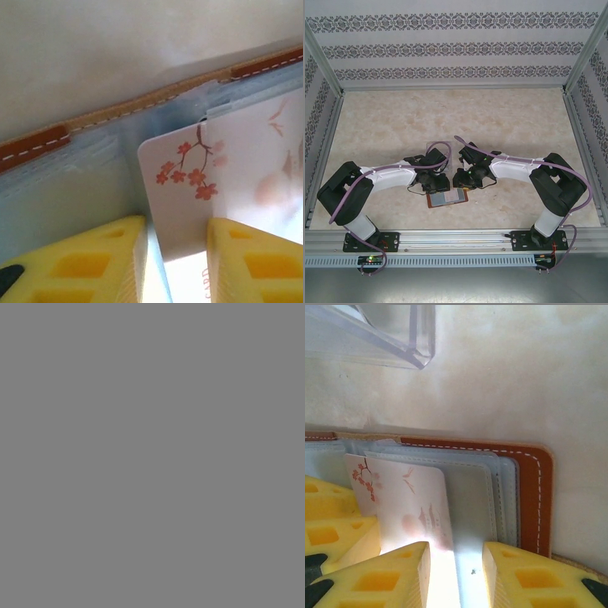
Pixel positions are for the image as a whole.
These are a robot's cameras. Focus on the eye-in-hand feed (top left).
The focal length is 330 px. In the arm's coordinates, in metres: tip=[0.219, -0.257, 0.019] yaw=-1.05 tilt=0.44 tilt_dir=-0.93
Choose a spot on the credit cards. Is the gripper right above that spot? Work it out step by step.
Credit cards: pixel (248, 159)
Where the gripper would land: (176, 230)
Offset right in the image ≈ 0.024 m
Offset up in the image ≈ 0.016 m
Image right, in the arm's axes = (cos(yaw), sin(yaw)) = (cos(-1.05), sin(-1.05)) = (0.498, -0.867)
Image up, in the arm's axes = (-sin(yaw), cos(yaw)) = (0.867, 0.498)
Move = offset right · image right + offset up · image up = 0.024 · (0.498, -0.867) + 0.016 · (0.867, 0.498) = (0.026, -0.013) m
Goal = tip + move = (0.219, -0.257) + (0.026, -0.013) = (0.245, -0.270) m
Length of the move = √(0.026² + (-0.013)²) = 0.029 m
Lined up (within 0.02 m)? 0.029 ≥ 0.02, so no
